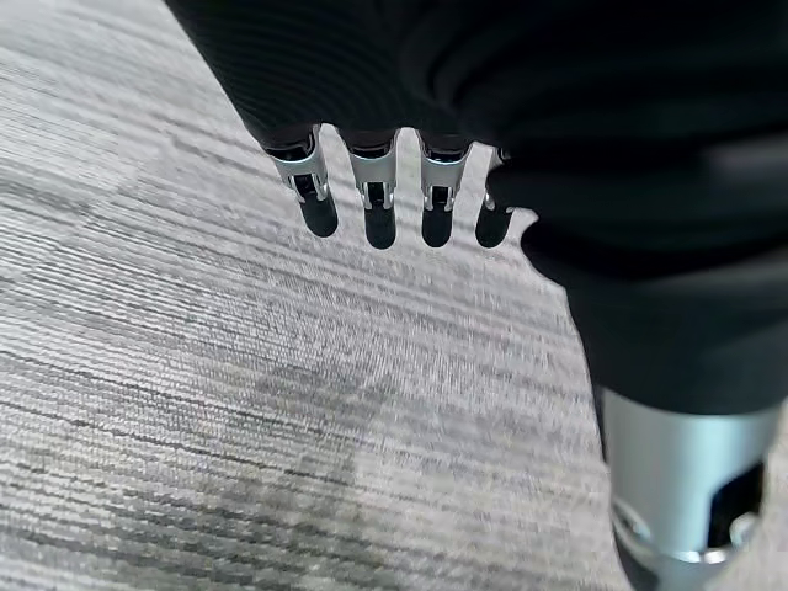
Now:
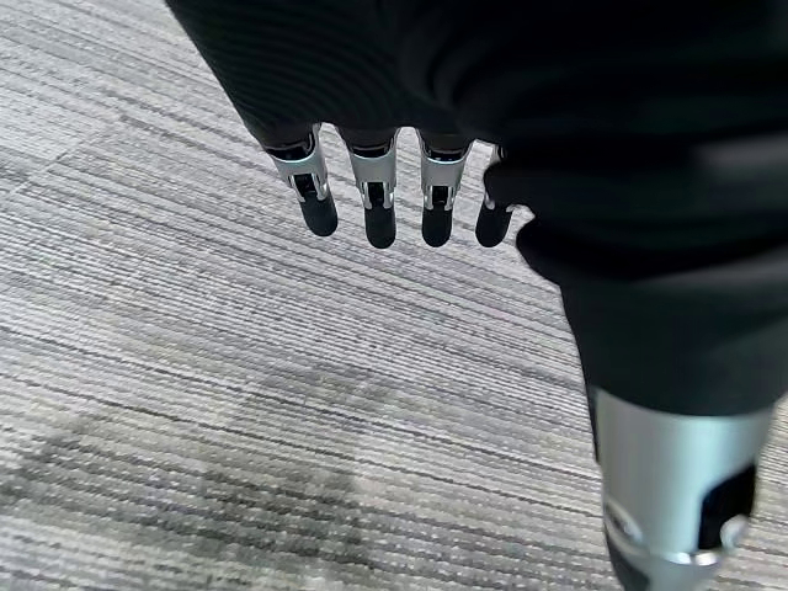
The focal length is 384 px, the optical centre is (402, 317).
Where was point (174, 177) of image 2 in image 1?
[233, 205]
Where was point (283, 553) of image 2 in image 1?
out of view
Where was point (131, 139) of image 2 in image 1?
[186, 166]
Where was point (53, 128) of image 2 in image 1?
[110, 157]
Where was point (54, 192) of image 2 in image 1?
[120, 225]
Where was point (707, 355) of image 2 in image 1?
on the gripper
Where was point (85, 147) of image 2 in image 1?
[144, 175]
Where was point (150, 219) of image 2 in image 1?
[217, 251]
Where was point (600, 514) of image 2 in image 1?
hidden
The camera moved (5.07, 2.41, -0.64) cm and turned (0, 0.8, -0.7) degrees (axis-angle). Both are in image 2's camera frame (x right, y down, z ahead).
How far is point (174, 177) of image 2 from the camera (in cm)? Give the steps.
Same point in image 1: (233, 205)
Lens distortion: small
Corrected for the turn = (233, 205) rotated by (0, -0.8, 0.7) degrees = (228, 202)
Shift in x = 228 - 174 = 54 px
Pixels from centre = 228 - 402 = -174 px
Depth = (focal length × move right - pixels from centre × move ahead) / shift = (384 × 5.07 - (-174) × (-0.64)) / 54 = (1946.88 - 111.36) / 54 = 1835.52 / 54 = 34.0 cm
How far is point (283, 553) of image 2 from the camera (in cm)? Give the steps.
Same point in image 1: out of view, so can't triangulate
Depth ≈ 21.0 cm
